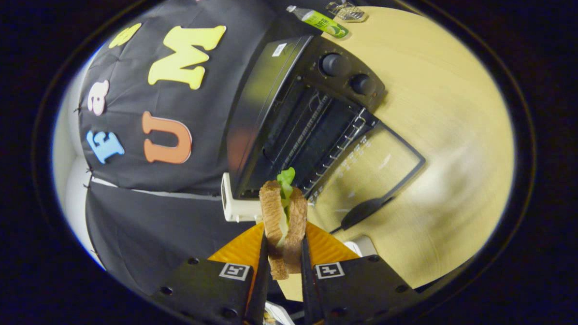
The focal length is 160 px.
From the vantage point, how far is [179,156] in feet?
2.084

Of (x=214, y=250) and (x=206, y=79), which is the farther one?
(x=214, y=250)

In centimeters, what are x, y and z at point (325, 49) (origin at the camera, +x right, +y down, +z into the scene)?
(4.5, -15.3, 12.9)

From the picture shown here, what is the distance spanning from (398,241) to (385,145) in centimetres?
18.9

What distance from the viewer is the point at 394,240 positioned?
0.570ft

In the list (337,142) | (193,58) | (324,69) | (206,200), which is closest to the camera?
(324,69)

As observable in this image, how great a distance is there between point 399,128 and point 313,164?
194mm

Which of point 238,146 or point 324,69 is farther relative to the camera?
point 238,146

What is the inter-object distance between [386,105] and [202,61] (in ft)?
2.127

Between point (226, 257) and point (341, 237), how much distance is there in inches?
10.46

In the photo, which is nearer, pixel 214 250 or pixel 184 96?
pixel 184 96

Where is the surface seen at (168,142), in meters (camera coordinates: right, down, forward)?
(-0.573, -0.107, 0.571)

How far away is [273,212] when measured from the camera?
0.110m

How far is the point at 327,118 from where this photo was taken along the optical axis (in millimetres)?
310

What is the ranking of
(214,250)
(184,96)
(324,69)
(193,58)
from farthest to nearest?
(214,250), (184,96), (193,58), (324,69)

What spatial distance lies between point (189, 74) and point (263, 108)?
0.541 meters

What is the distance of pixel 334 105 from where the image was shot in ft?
0.959

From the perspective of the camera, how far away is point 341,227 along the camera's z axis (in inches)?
10.78

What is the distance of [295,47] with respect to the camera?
13.9 cm

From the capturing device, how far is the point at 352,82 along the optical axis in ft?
0.582

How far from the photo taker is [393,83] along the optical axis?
0.690ft

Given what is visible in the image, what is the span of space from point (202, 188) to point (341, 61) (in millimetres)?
943

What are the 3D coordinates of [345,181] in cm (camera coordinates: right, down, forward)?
(11.4, 4.4, 29.5)
